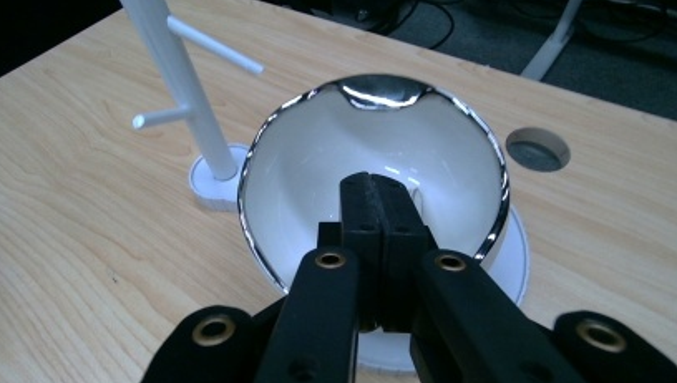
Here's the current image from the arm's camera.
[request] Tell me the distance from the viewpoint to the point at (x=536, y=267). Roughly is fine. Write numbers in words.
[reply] nine inches
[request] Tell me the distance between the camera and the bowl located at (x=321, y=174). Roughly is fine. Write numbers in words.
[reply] nine inches
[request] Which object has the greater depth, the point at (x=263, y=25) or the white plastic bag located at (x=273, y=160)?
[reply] white plastic bag not visible
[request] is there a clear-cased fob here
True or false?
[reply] false
